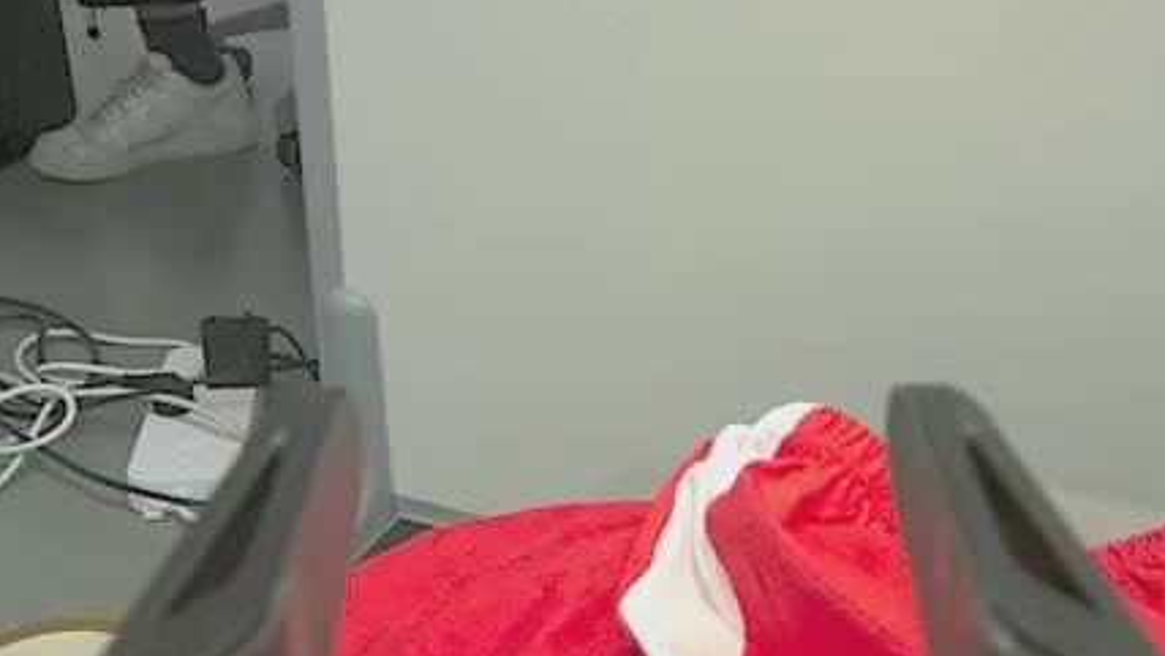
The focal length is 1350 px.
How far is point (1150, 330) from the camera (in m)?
0.701
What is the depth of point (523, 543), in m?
0.421
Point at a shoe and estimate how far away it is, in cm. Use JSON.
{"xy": [172, 118], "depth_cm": 181.7}
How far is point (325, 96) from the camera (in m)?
0.821
